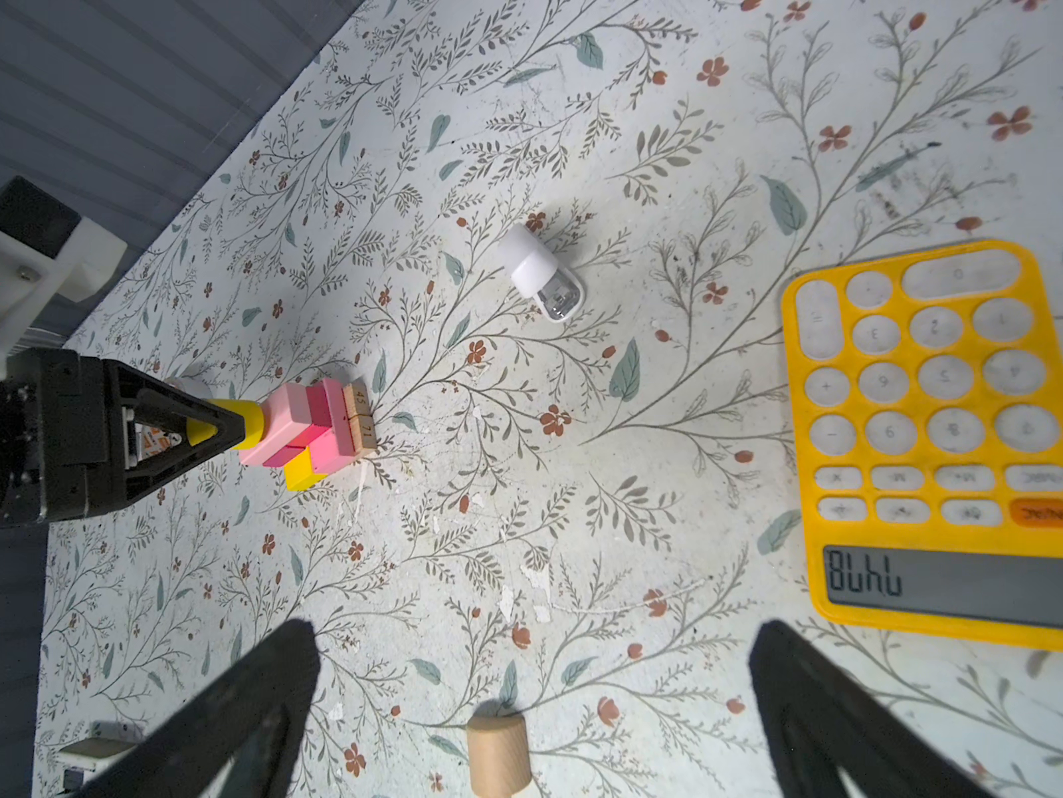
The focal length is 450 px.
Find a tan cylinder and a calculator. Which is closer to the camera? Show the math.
Tan cylinder: at (498, 735), depth ≈ 23.6 cm
Calculator: at (954, 527), depth ≈ 16.3 cm
Depths: 16.3 < 23.6
Closer to the camera: calculator
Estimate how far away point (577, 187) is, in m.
0.287
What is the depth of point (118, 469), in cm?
20.2
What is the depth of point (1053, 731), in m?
0.155
